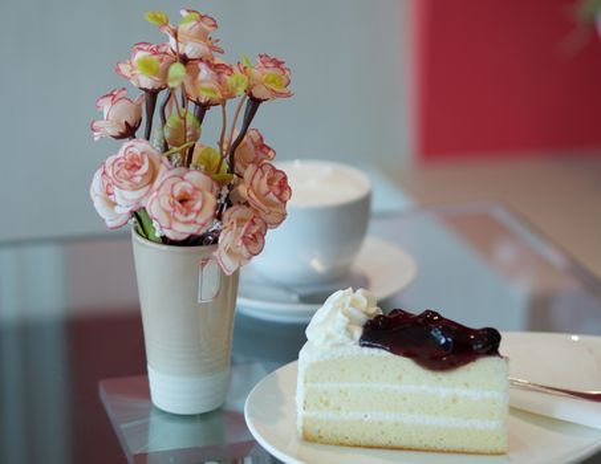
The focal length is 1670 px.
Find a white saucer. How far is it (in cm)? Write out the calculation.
Position in the image: (307, 300)
Endpoints: (238, 308), (414, 261)
Size in pixels = √((414 − 238)² + (308 − 261)²) = 182 px
Actual size ≈ 11.0 cm
Distance from the camera = focal length × actual size ÷ size in pixels = 1670 × 11.0 ÷ 182 = 100.9 cm
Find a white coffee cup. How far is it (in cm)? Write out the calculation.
Position in the image: (317, 224)
Endpoints: (288, 284), (346, 165)
Size in pixels = √((346 − 288)² + (284 − 165)²) = 132 px
Actual size ≈ 7.9 cm
Distance from the camera = focal length × actual size ÷ size in pixels = 1670 × 7.9 ÷ 132 = 99.9 cm
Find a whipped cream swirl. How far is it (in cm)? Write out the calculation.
Position in the image: (342, 318)
Endpoints: (309, 341), (373, 296)
Size in pixels = √((373 − 309)² + (341 − 296)²) = 78 px
Actual size ≈ 3.8 cm
Distance from the camera = focal length × actual size ÷ size in pixels = 1670 × 3.8 ÷ 78 = 81.4 cm
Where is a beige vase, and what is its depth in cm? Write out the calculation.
Position in the image: (185, 324)
Endpoints: (175, 247), (197, 412)
Size in pixels = √((197 − 175)² + (412 − 247)²) = 166 px
Actual size ≈ 8.6 cm
Distance from the camera = focal length × actual size ÷ size in pixels = 1670 × 8.6 ÷ 166 = 86.5 cm
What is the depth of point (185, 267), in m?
0.830
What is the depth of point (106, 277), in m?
1.076
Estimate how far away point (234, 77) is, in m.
0.800
